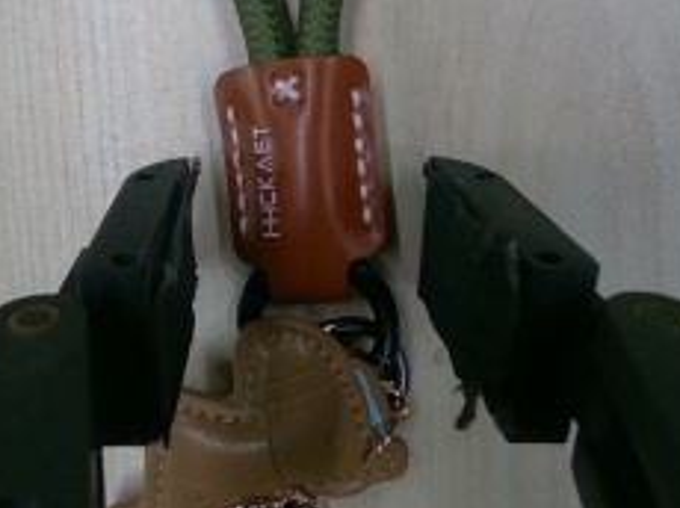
Can you estimate how wide the tan leather charm located at (x=294, y=101) actually is?
1: 24 mm
2: 11 mm
1
